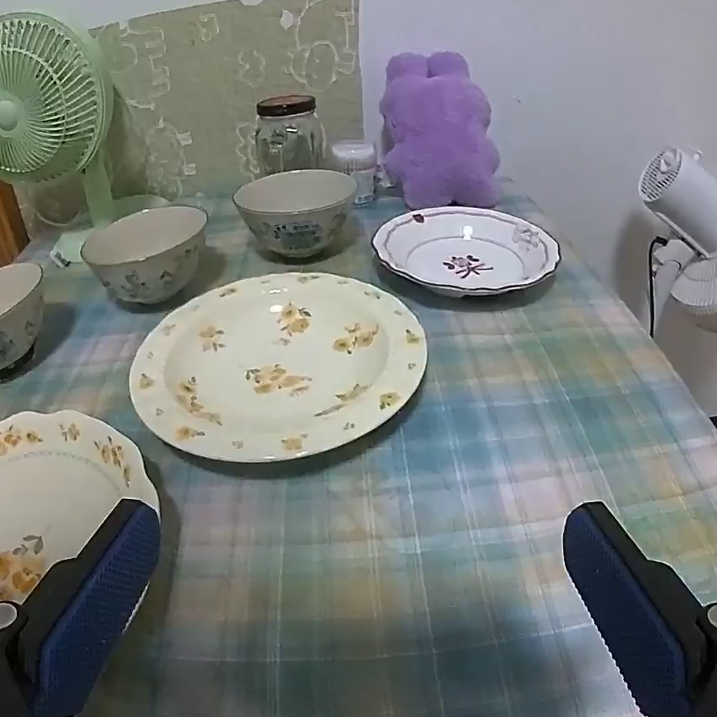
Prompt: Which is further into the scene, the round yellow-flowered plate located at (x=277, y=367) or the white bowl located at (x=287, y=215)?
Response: the white bowl

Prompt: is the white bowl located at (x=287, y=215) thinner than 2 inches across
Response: no

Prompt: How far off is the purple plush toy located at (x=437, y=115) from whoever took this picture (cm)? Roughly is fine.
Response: around 58 centimeters

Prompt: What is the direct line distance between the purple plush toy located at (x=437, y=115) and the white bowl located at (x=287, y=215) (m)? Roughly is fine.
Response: around 0.26 meters

